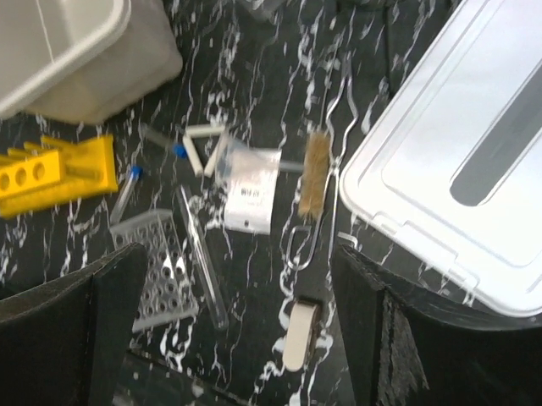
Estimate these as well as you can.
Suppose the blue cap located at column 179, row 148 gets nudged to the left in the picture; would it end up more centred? no
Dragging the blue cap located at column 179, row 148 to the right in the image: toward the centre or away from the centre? toward the centre
